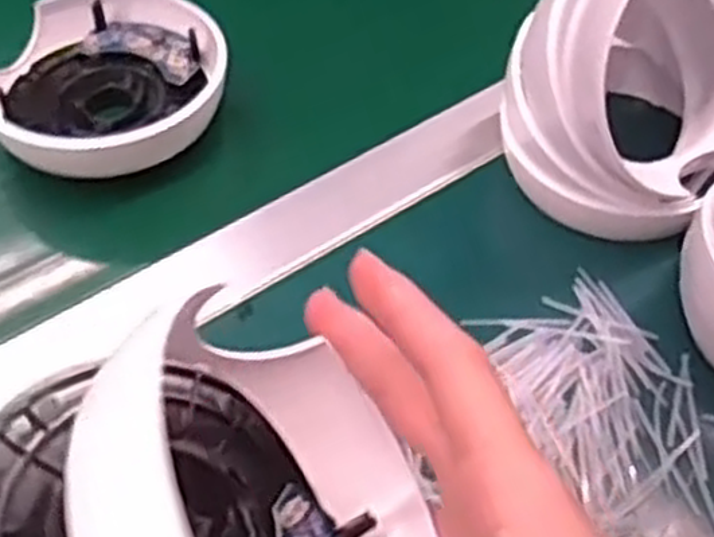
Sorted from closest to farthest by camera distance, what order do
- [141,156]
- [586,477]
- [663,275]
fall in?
1. [586,477]
2. [663,275]
3. [141,156]

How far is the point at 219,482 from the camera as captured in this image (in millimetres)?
280

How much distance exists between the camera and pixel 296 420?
28.7 centimetres

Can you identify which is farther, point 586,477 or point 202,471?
point 586,477

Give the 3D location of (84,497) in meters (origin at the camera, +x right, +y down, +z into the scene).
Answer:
(-0.053, 0.044, 0.200)

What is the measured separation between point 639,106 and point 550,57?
4.45 inches

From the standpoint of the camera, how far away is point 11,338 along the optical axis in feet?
1.47

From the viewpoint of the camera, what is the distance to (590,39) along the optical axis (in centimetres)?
39.2

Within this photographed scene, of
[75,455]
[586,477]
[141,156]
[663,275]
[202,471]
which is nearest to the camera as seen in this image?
[75,455]

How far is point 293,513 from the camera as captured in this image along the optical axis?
27.2 centimetres

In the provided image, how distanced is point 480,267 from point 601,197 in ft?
0.21

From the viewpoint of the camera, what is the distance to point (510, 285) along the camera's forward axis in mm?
448

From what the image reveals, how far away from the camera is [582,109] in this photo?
402mm

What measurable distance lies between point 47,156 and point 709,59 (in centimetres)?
32.0

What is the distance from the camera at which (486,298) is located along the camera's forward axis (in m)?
0.45

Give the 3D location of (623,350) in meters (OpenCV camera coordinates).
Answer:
(0.112, 0.034, 0.417)

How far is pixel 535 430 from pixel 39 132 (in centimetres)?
26.2

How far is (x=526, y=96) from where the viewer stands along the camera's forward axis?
0.43 metres

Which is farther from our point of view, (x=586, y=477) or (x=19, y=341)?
(x=19, y=341)

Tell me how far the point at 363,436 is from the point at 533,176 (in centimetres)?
20.9

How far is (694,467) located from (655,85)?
0.21 meters

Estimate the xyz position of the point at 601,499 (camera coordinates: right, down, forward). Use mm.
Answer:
(91, 86, 374)

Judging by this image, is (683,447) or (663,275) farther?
(663,275)
